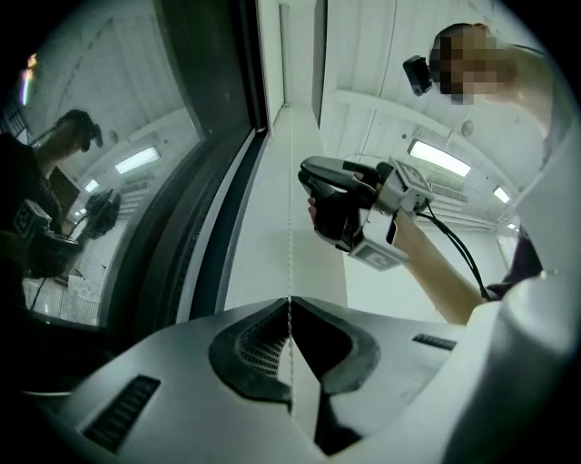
> How far apart, point to point, are the point at (x=389, y=128) and the point at (x=330, y=287)? Measure in inches.
70.7 inches
> Estimate how far from the lens the point at (x=173, y=296) is. Measure in inches.
6.7 inches
> Which of these two is further from the camera: the point at (x=264, y=210), the point at (x=305, y=130)?
the point at (x=305, y=130)
> Estimate the distance between the camera and the point at (x=265, y=137). Measure in inches.
18.7 inches
> How far from the camera would you say the point at (x=389, y=128) is? Measure in inches.
42.7 inches
